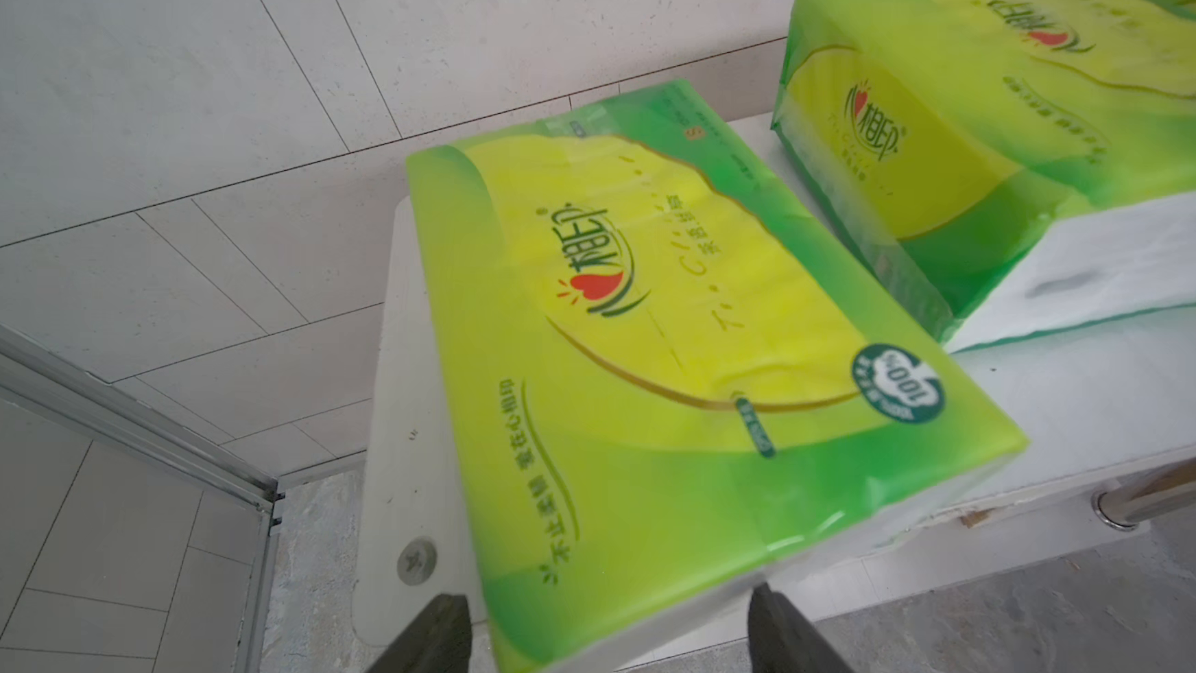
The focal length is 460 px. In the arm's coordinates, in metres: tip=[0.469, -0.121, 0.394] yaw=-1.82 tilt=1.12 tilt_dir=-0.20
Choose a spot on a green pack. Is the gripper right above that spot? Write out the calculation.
Green pack: at (655, 356)
Going straight down, the gripper lands at: (612, 607)
Offset right in the image ≈ 0.012 m
Offset up in the image ≈ 0.037 m
Image right, in the arm's axes = (cos(yaw), sin(yaw)) = (cos(-1.82), sin(-1.82)) = (-0.247, -0.969)
Image up, in the arm's axes = (-sin(yaw), cos(yaw)) = (0.969, -0.247)
Move = offset right * image right + offset up * image up = 0.012 * (-0.247, -0.969) + 0.037 * (0.969, -0.247) = (0.033, -0.021) m
Target = tip + move = (0.469, -0.121) + (0.033, -0.021) = (0.502, -0.142) m
Length of the move = sqrt(0.033^2 + (-0.021)^2) = 0.039 m
Lined up (within 0.02 m)? 0.039 >= 0.02, so no
